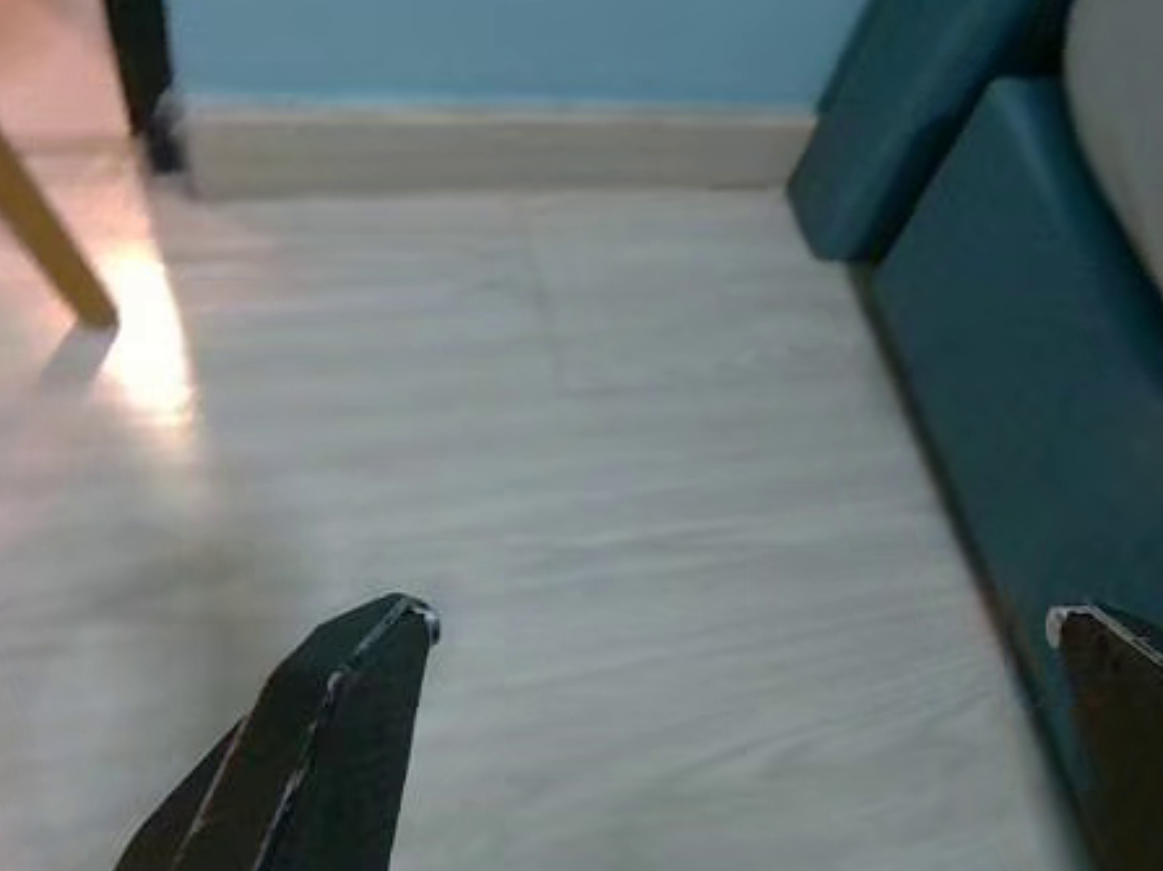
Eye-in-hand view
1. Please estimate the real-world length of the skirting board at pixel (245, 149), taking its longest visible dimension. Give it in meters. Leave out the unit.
0.469
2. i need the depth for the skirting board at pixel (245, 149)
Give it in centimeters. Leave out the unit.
75.2
